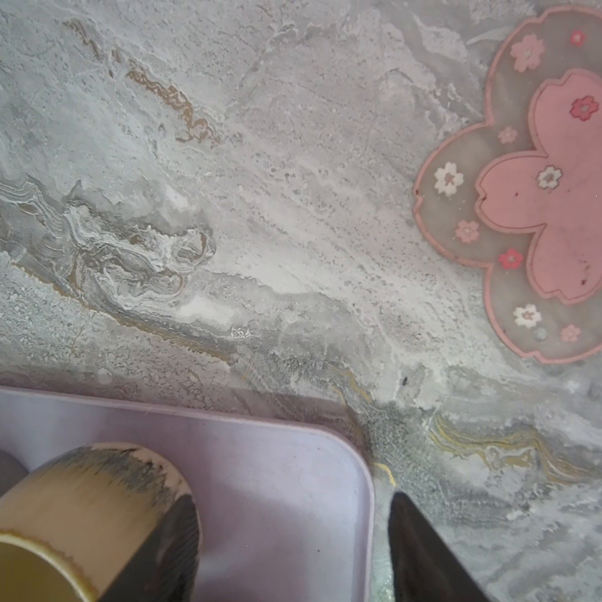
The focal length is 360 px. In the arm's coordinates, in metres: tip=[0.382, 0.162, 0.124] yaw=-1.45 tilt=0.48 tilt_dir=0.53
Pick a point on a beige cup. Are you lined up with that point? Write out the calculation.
Beige cup: at (27, 572)
Spot straight below the gripper: (325, 399)
Gap right in the image: about -0.141 m
Gap up in the image: about -0.073 m
Image right, in the arm's axes = (cos(yaw), sin(yaw)) = (cos(-1.45), sin(-1.45)) = (0.121, -0.993)
Image up, in the arm's axes = (-sin(yaw), cos(yaw)) = (0.993, 0.121)
Move = gap right * image right + gap up * image up = -0.141 * (0.121, -0.993) + (-0.073) * (0.993, 0.121) = (-0.090, 0.131) m
New position = tip + move = (0.382, 0.162) + (-0.090, 0.131) = (0.292, 0.293) m
Distance to move = sqrt((-0.090)^2 + 0.131^2) = 0.159 m
Lined up (within 0.02 m)? 0.159 >= 0.02, so no
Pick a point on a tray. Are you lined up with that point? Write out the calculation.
Tray: at (278, 479)
Spot straight below the gripper: (325, 399)
Gap right in the image: about -0.027 m
Gap up in the image: about -0.045 m
Image right, in the arm's axes = (cos(yaw), sin(yaw)) = (cos(-1.45), sin(-1.45)) = (0.121, -0.993)
Image up, in the arm's axes = (-sin(yaw), cos(yaw)) = (0.993, 0.121)
Move = gap right * image right + gap up * image up = -0.027 * (0.121, -0.993) + (-0.045) * (0.993, 0.121) = (-0.048, 0.021) m
New position = tip + move = (0.382, 0.162) + (-0.048, 0.021) = (0.334, 0.183) m
Distance to move = sqrt((-0.048)^2 + 0.021^2) = 0.052 m
Lined up (within 0.02 m)? 0.052 >= 0.02, so no
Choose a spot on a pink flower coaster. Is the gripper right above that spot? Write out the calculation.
Pink flower coaster: at (596, 195)
Spot straight below the gripper: (325, 399)
Gap right in the image: about 0.129 m
Gap up in the image: about 0.099 m
Image right, in the arm's axes = (cos(yaw), sin(yaw)) = (cos(-1.45), sin(-1.45)) = (0.121, -0.993)
Image up, in the arm's axes = (-sin(yaw), cos(yaw)) = (0.993, 0.121)
Move = gap right * image right + gap up * image up = 0.129 * (0.121, -0.993) + 0.099 * (0.993, 0.121) = (0.114, -0.116) m
New position = tip + move = (0.382, 0.162) + (0.114, -0.116) = (0.496, 0.046) m
Distance to move = sqrt(0.114^2 + (-0.116)^2) = 0.163 m
Lined up (within 0.02 m)? 0.163 >= 0.02, so no
